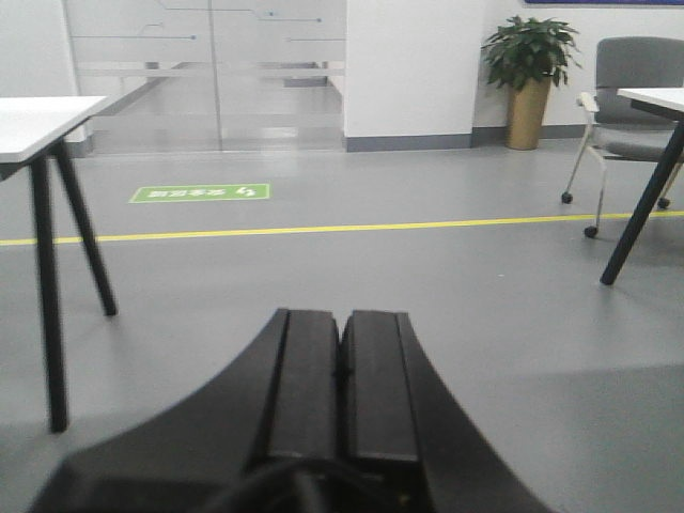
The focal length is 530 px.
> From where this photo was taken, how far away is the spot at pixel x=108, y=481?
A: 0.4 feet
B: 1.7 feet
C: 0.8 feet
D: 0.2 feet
D
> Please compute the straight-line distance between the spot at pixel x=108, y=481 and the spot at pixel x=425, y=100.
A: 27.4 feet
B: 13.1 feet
B
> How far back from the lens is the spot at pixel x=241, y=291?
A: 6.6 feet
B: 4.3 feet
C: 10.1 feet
A
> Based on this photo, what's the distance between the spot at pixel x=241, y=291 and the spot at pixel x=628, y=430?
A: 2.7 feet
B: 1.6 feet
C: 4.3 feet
C
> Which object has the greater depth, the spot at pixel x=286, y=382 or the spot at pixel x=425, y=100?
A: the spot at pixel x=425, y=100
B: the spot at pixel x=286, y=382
A
